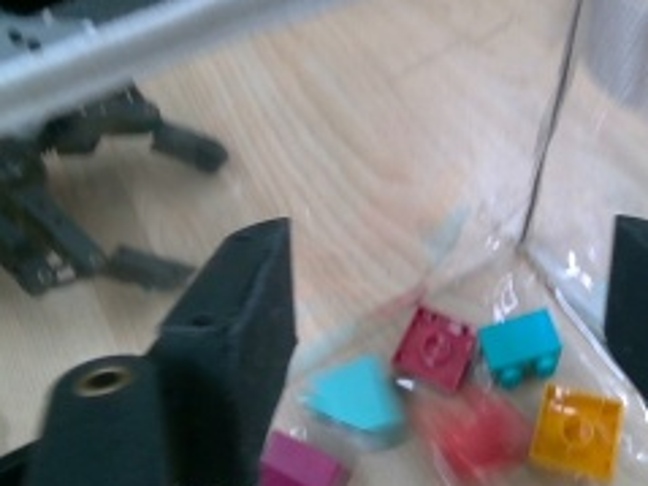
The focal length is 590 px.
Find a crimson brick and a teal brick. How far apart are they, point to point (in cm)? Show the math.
Crimson brick: pixel (437, 348), depth ≈ 27.0 cm
Teal brick: pixel (519, 343), depth ≈ 24.6 cm
Gap in the image plane ≈ 3.3 cm
Depth gap = 27.0 − 24.6 = 2.4 cm
Distance = √(gap in the image plane² + depth gap²) = √(3.3² + 2.4²) = 4.1 cm
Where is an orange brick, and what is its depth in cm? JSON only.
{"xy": [578, 430], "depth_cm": 23.7}
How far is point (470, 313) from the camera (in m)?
0.288
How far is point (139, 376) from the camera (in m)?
0.065
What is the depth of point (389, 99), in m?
0.360
